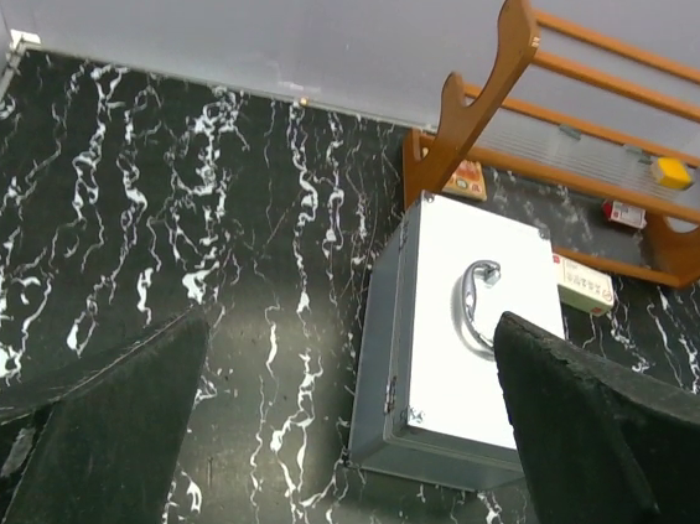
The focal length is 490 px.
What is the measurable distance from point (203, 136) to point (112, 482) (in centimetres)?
63.4

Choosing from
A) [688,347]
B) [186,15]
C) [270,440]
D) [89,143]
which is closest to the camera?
[270,440]

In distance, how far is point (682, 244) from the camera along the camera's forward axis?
794 millimetres

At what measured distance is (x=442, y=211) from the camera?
500mm

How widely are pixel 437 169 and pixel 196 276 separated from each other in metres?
0.32

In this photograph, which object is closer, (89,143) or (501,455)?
(501,455)

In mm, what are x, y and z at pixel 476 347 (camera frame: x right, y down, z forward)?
(110, 74, 421)

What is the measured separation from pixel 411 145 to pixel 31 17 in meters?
0.55

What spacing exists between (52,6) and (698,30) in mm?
952

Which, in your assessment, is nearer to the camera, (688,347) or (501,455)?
(501,455)

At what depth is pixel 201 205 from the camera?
60.7 cm

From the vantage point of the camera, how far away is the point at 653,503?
0.07 meters

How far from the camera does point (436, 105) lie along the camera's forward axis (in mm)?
822

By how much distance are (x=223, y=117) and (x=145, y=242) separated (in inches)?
9.47

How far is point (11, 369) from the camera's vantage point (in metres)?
0.45

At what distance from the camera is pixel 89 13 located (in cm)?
65.4

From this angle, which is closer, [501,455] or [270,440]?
[501,455]

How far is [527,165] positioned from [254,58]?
43.2cm

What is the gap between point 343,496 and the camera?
1.562 feet

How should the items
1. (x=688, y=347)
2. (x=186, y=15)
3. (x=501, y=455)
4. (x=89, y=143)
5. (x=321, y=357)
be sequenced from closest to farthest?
1. (x=501, y=455)
2. (x=321, y=357)
3. (x=89, y=143)
4. (x=186, y=15)
5. (x=688, y=347)

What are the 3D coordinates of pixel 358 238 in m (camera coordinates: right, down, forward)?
(0.012, -0.032, 0.656)

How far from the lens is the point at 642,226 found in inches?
33.05

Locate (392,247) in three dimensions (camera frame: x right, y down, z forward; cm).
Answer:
(4.8, -1.7, 55.1)
